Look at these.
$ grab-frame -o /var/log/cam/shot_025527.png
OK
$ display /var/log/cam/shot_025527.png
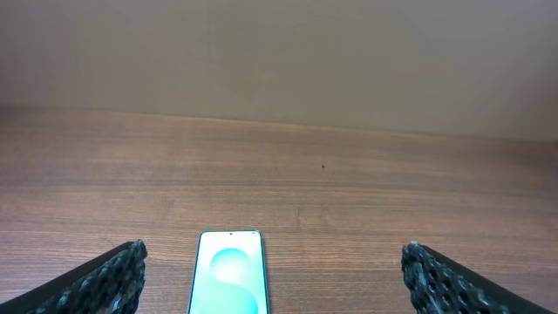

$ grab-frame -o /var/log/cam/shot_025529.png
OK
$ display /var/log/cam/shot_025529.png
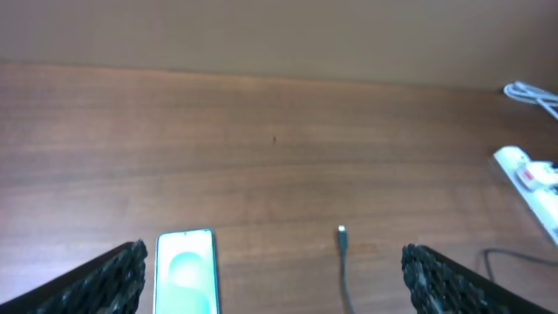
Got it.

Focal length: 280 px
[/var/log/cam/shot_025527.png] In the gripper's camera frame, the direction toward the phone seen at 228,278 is down.
